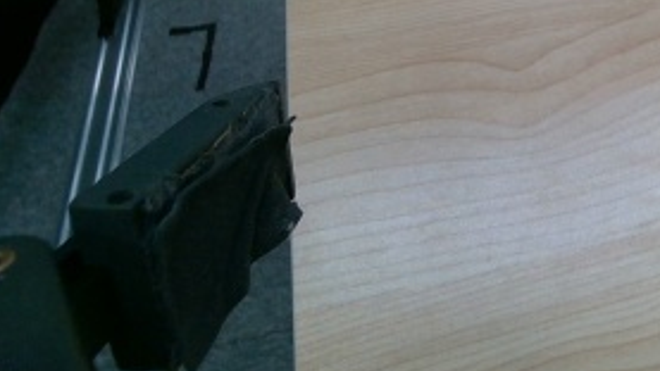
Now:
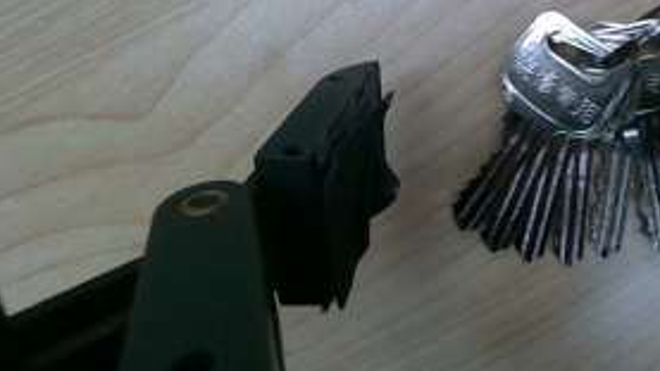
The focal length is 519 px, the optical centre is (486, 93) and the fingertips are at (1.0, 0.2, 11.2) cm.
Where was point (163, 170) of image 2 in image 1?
[521, 100]
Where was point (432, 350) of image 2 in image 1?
out of view
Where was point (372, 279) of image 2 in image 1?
[636, 193]
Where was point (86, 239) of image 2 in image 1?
[458, 126]
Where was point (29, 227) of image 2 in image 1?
[427, 112]
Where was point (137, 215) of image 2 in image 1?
[495, 119]
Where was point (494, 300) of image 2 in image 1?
out of view
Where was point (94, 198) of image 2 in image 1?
[474, 104]
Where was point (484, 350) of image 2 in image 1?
out of view
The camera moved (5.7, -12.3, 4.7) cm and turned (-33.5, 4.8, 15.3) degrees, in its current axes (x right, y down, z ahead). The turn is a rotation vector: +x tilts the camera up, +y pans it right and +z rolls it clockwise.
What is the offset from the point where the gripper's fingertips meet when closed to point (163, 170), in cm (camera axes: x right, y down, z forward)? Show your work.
Match in image 1: (521, 100)
Lens distortion: small
Without the rotation = (521, 100) rotated by (33.5, -4.8, -15.3) degrees = (433, -242)
Disparity in y = -242 - 170 = -412 px
Pixels from centre = -242 - 93 = -335 px
Depth = (focal length * move down - pixels from centre * move ahead) / disparity = (519 * (-12.3) - (-335) * 4.7) / (-412) = (-6383.7 - (-1574.5)) / (-412) = -4809.2 / (-412) = 11.7 cm
Right of the camera = (x - centre x) * depth / focal length = (163 - 486) * 11.7 / 519 = -7.3 cm
Down from the camera = (y - centre y) * depth / focal length = (170 - 93) * 11.7 / 519 = 1.7 cm
From the fingertips = (right, down, depth) - fingertips = (-7.3, 1.7, 11.7) - (1.0, 0.2, 11.2) = (-8.3, 1.5, 0.5) cm
Between the fingers? no
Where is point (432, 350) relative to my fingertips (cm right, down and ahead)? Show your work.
Match in image 1: out of view, so can't triangulate
Estimated depth ≈ 11.8 cm
Right of the camera = (x - centre x) * depth / focal length = (432 - 486) * 11.8 / 519 = -1.2 cm
Down from the camera = (y - centre y) * depth / focal length = (350 - 93) * 11.8 / 519 = 5.8 cm
From the fingertips = (right, down, depth) - fingertips = (-1.2, 5.8, 11.8) - (1.0, 0.2, 11.2) = (-2.2, 5.6, 0.6) cm
Between the fingers? no
